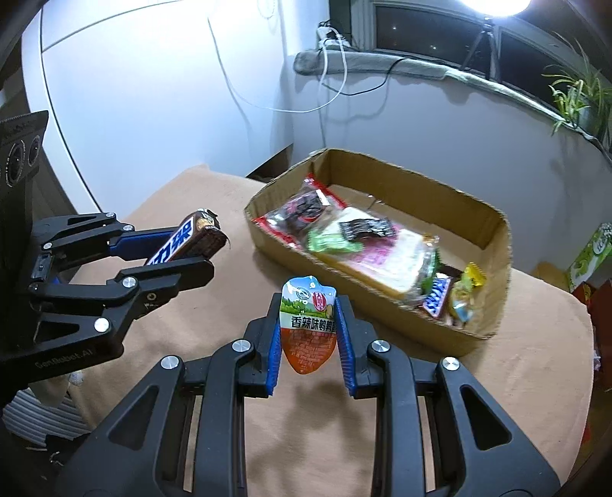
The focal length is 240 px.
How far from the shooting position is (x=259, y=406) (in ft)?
0.52

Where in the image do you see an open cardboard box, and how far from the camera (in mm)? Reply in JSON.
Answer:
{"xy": [493, 244], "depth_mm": 218}

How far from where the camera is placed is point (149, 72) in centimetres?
27.8

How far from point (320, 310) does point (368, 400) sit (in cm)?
11.7

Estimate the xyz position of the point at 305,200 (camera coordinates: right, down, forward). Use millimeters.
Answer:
(-3, -41, 229)

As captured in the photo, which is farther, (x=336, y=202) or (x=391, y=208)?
(x=391, y=208)

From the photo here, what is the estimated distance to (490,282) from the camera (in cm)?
18.3

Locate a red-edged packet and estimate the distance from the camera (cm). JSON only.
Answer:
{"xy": [301, 206], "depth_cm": 22.5}

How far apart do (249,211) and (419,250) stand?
17.6 cm

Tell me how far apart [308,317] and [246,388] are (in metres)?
0.05

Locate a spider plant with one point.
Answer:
[574,95]

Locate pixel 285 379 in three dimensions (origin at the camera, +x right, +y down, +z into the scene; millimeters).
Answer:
(-19, 118, 177)

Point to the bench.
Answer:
[516, 382]

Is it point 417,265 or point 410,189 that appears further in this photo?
point 410,189

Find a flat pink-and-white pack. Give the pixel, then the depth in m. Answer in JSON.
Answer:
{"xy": [382, 256], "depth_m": 0.205}

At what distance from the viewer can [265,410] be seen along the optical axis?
0.16 m

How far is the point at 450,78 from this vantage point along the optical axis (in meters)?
0.39

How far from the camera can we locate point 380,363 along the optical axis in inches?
2.80

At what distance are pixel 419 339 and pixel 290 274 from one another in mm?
149

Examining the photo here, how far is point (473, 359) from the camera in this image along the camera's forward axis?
166 mm

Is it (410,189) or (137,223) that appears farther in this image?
(137,223)

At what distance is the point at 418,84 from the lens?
0.45 m
